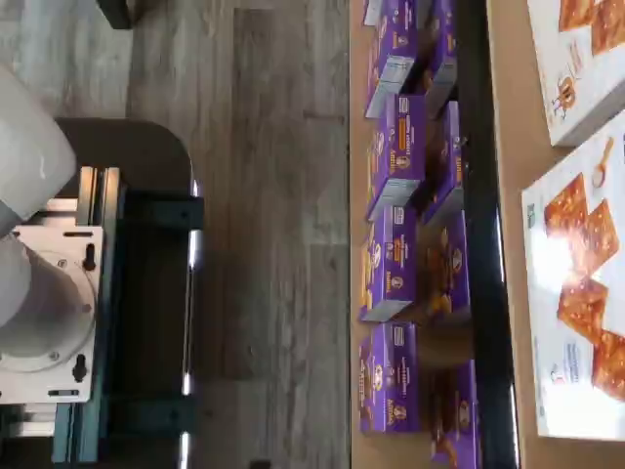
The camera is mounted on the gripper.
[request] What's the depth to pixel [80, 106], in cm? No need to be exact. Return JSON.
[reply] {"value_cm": 104}
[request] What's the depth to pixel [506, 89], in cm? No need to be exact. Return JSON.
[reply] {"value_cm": 36}
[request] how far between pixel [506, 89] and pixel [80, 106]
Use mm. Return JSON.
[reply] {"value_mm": 881}
